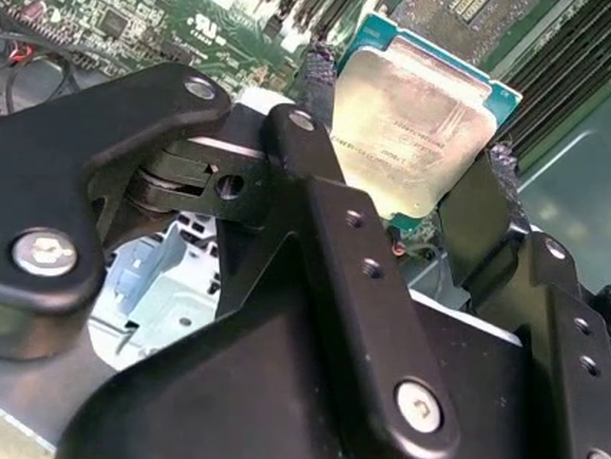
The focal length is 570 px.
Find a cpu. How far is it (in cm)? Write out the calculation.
Location: (403, 139)
Opposite edges: (335, 86), (469, 166)
Apparent size = √((469 − 335)² + (166 − 86)²) = 156 px
Physical size ≈ 4.2 cm
Depth = focal length × physical size ÷ apparent size = 570 × 4.2 ÷ 156 = 15.3 cm
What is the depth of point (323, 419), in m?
0.063
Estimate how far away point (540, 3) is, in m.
0.263
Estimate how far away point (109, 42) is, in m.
0.284
